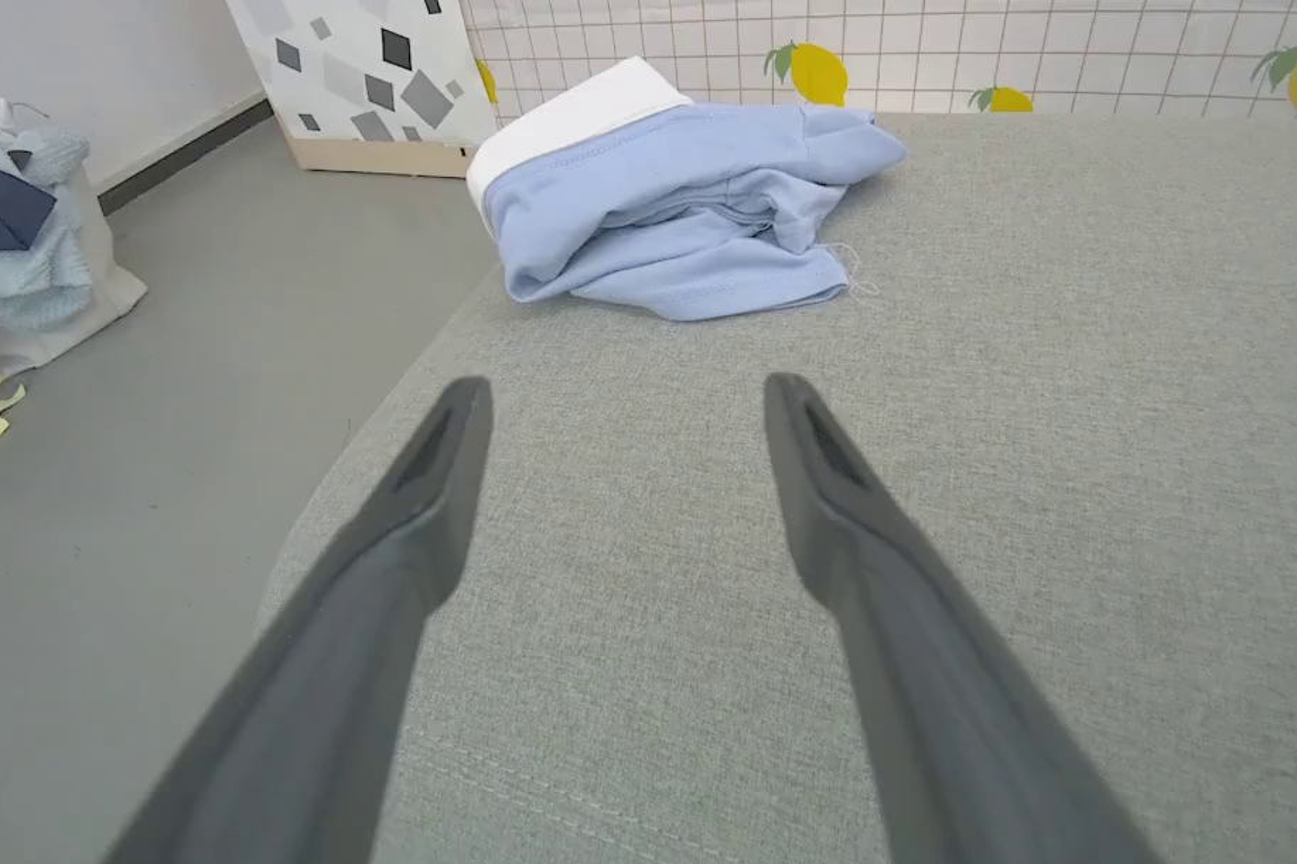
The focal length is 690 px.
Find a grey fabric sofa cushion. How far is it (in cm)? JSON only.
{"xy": [1157, 364], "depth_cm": 28.0}
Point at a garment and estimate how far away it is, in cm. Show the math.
Pixel: (654, 194)
Edges: (471, 166), (831, 210)
Span in pixels = √((831 − 471)² + (210 − 166)²) = 363 px
Real span ≈ 20.4 cm
Distance = focal length × real span ÷ span in pixels = 690 × 20.4 ÷ 363 = 38.8 cm
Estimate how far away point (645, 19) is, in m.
1.036
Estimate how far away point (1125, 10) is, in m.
0.803
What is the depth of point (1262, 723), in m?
0.192
